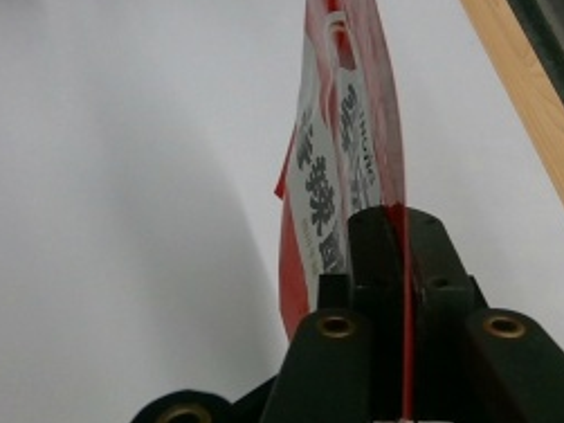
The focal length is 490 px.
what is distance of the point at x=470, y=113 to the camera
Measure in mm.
437 mm
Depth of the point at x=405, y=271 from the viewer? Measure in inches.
3.2 in
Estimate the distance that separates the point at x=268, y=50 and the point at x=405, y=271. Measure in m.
0.367 m
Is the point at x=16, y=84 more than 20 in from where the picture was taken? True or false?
false
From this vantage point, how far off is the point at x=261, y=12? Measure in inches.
17.0 in
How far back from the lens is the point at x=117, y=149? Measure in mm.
362 mm
